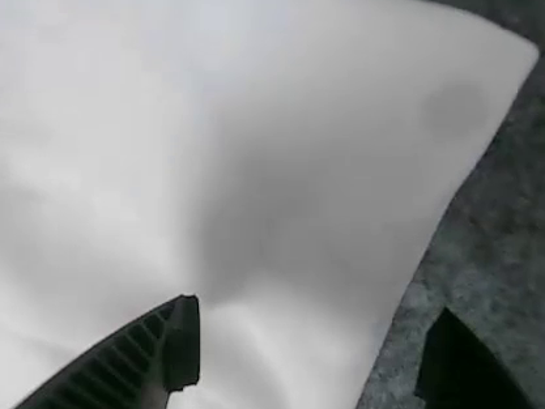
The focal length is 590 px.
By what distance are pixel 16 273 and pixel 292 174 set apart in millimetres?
72

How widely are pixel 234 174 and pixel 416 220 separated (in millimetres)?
44

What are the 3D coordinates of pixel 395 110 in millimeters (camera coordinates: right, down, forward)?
(26, -20, 130)

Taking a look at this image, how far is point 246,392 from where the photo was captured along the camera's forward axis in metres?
0.157

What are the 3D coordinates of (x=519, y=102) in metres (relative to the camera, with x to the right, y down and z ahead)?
(0.053, -0.022, 0.130)

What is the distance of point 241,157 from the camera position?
132mm

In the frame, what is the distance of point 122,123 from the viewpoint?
0.421 feet

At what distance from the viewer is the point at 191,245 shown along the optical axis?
0.459ft

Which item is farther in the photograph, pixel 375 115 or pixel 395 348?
pixel 395 348

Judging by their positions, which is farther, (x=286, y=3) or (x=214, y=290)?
(x=214, y=290)

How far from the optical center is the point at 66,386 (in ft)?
0.316

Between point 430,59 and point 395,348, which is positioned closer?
point 430,59

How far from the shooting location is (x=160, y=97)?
126mm

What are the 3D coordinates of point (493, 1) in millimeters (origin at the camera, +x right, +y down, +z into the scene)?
(44, -40, 122)

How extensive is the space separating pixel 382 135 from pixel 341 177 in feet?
0.042

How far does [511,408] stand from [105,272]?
0.304 ft

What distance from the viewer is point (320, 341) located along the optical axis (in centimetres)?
15.2

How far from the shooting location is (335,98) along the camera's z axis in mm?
128

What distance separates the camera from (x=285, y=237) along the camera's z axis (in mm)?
140

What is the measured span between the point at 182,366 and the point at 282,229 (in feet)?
0.132

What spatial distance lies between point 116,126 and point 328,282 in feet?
0.206
